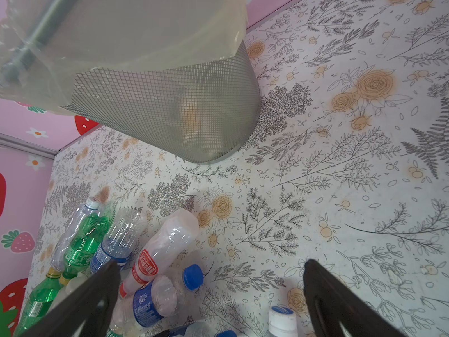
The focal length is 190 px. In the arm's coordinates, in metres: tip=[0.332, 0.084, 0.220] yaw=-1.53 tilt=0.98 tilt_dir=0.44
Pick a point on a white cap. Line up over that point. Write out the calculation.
White cap: pixel (283, 318)
Spot straight below the gripper: (286, 256)
Gap right in the image ≈ -0.005 m
Gap up in the image ≈ -0.057 m
Image right, in the arm's axes = (cos(yaw), sin(yaw)) = (cos(-1.53), sin(-1.53)) = (0.041, -0.999)
Image up, in the arm's axes = (-sin(yaw), cos(yaw)) = (0.999, 0.041)
Move = gap right · image right + gap up · image up = -0.005 · (0.041, -0.999) + (-0.057) · (0.999, 0.041) = (-0.057, 0.003) m
Target = tip + move = (0.332, 0.084) + (-0.057, 0.003) = (0.275, 0.087) m
Distance to move = √((-0.057)² + 0.003²) = 0.057 m
Lined up to begin with (within 0.02 m)? 0.057 ≥ 0.02, so no
